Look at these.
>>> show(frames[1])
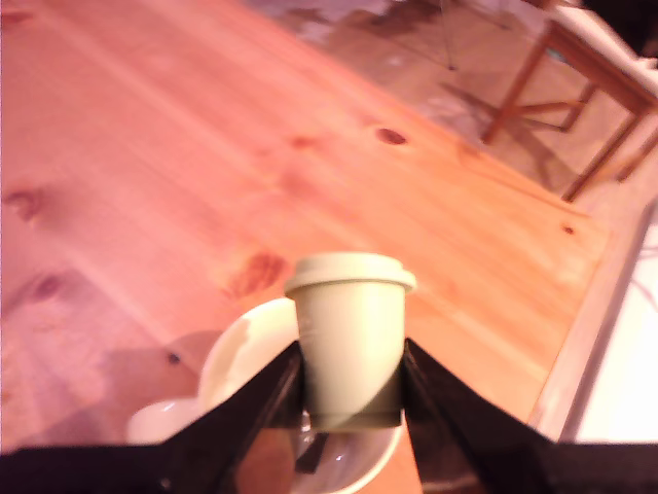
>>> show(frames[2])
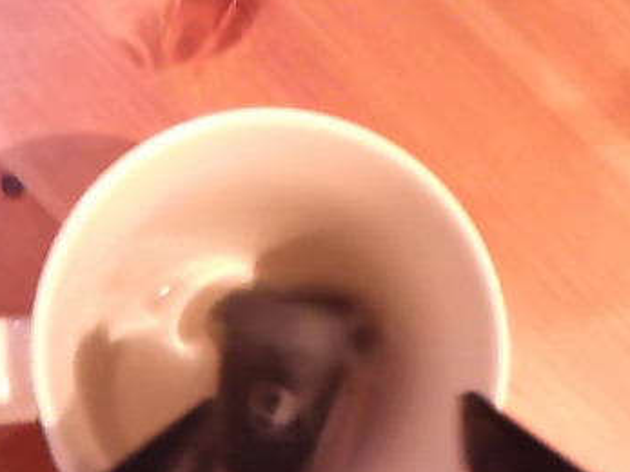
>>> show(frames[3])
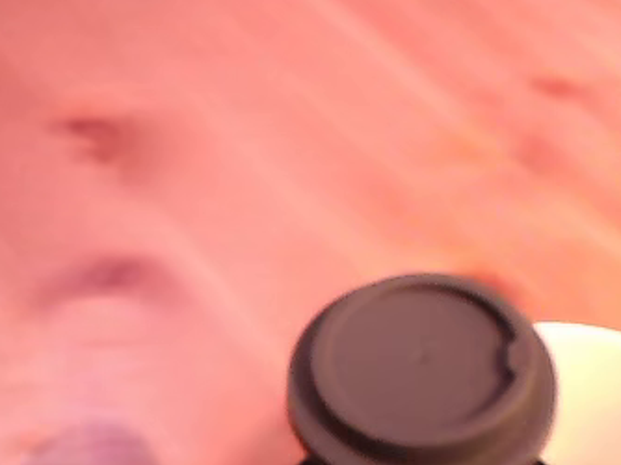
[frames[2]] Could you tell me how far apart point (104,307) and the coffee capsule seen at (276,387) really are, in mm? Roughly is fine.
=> 46 millimeters
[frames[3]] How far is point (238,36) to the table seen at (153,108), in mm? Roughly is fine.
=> 61 millimeters
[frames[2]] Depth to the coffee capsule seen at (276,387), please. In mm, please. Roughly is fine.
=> 178 millimeters
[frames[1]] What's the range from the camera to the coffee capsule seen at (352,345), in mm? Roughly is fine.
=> 113 millimeters
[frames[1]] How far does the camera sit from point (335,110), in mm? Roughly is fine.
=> 426 millimeters
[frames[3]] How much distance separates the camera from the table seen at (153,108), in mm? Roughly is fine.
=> 345 millimeters
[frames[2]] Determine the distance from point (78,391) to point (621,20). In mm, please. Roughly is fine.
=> 219 millimeters
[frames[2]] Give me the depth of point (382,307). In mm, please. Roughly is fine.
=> 182 millimeters
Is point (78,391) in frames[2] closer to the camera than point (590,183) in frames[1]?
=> Yes
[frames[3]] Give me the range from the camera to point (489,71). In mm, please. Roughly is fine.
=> 383 millimeters
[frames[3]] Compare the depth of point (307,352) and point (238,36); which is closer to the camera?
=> Point (307,352)
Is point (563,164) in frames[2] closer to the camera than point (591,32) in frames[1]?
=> Yes
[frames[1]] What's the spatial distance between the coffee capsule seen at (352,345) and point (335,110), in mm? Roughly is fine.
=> 347 millimeters
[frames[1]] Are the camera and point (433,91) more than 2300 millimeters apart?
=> No
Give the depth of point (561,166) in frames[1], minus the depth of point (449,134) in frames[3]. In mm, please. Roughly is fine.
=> 1312 millimeters
